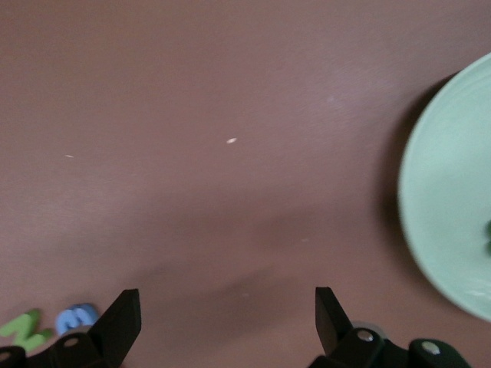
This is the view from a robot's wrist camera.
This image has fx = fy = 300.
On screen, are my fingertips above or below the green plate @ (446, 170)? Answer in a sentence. In the shot, the fingertips are below the green plate @ (446, 170).
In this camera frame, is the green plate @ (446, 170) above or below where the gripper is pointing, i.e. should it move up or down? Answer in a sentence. To point right at the green plate, the image-frame shift for the gripper is up.
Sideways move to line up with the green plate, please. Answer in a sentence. The side-to-side move that centers the gripper on the green plate is 16.0cm to the right.
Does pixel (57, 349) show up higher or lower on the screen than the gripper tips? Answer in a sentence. In the photo, pixel (57, 349) appears lower than the gripper tips.
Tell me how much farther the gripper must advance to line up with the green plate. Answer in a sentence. Looking down the gripper's axis, the fingertips are behind the green plate by 6.3cm.
